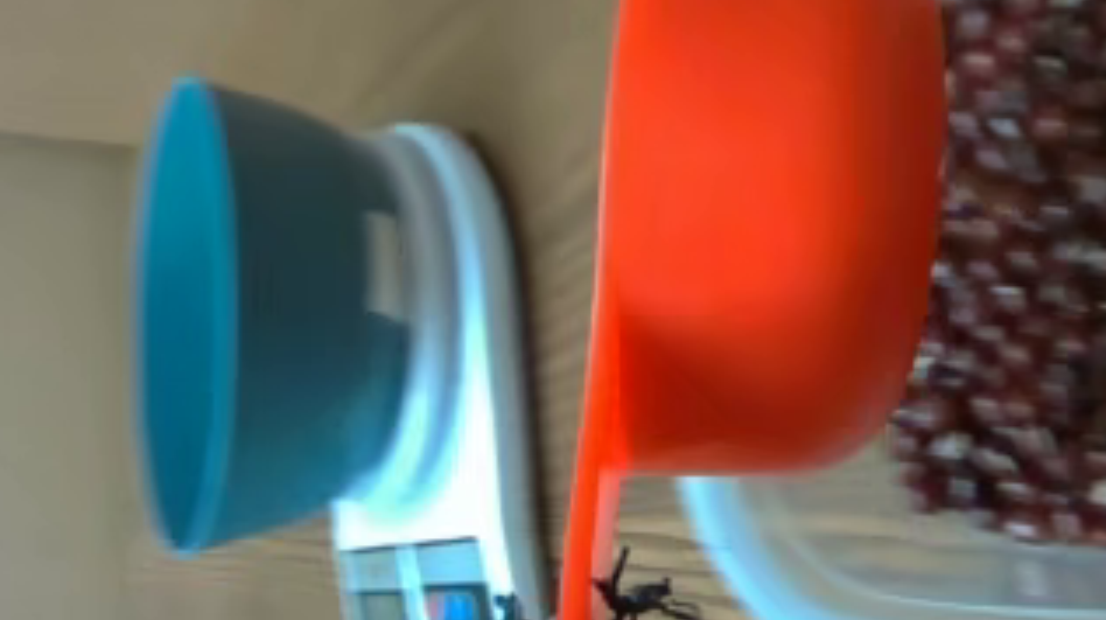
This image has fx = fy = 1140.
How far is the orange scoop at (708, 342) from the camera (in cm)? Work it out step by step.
True span ≈ 2.9 cm
Endpoints: (592, 331), (909, 362)
Span in pixels = √((909 - 592)² + (362 - 331)²) = 319 px
Distance from the camera = focal length · true span / span in pixels = 1140 · 2.9 / 319 = 10.4 cm
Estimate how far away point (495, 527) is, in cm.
36.5
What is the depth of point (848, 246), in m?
0.10
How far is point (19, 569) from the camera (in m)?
1.05
